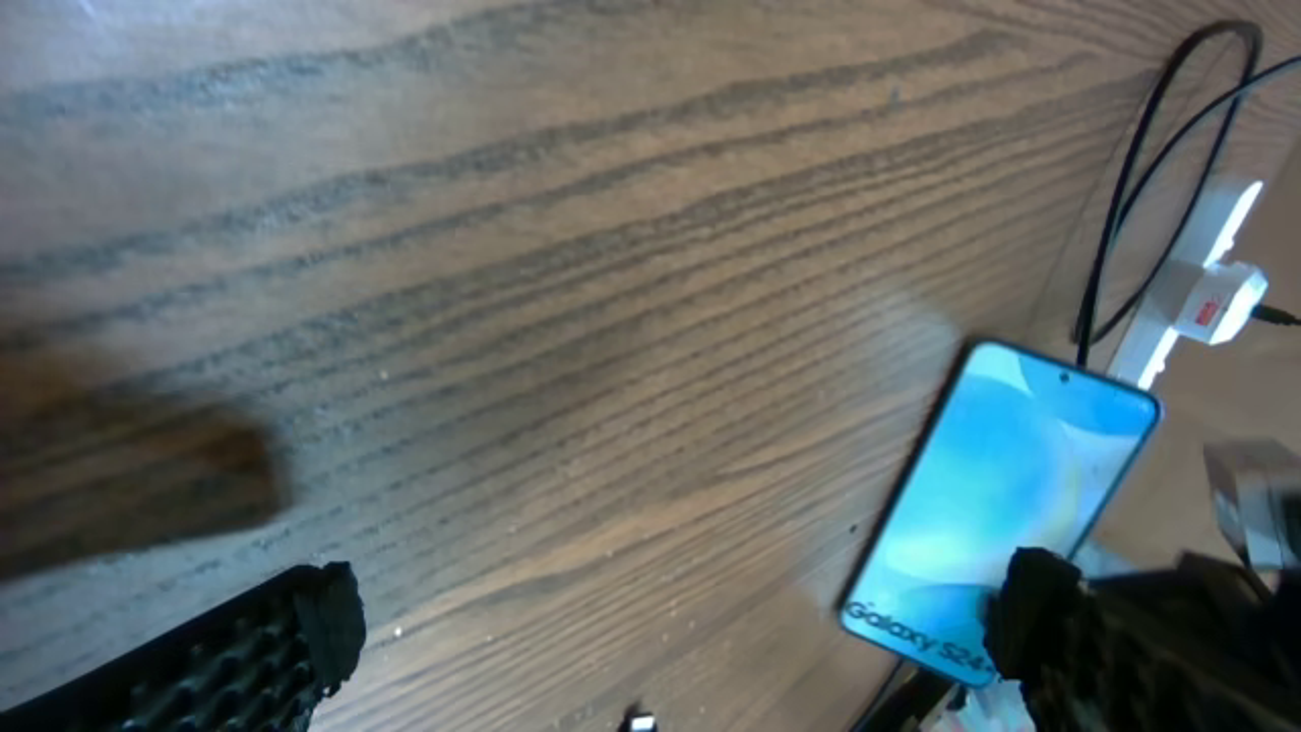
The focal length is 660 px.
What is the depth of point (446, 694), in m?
0.150
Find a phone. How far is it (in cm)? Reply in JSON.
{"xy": [1041, 428], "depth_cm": 27.2}
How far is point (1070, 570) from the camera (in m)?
0.082
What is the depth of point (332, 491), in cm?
10.6
